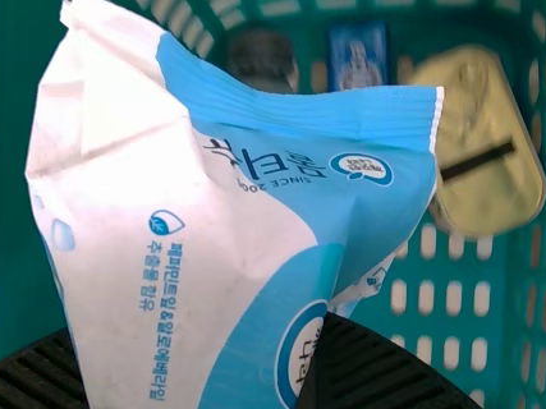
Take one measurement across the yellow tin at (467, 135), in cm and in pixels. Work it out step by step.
Physical size ≈ 10.4 cm
Edge pixels: (440, 54), (500, 232)
Size in the image = √((500 - 440)² + (232 - 54)²) = 188 px
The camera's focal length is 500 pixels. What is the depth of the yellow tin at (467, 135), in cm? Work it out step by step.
Distance from the camera = focal length × physical size / size in the image = 500 × 10.4 / 188 = 27.7 cm
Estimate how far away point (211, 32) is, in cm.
30.3
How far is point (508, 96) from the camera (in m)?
0.269
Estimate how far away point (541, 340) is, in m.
0.279
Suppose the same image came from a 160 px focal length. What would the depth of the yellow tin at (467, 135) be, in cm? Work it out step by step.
Distance from the camera = focal length × physical size / size in the image = 160 × 10.4 / 188 = 8.9 cm
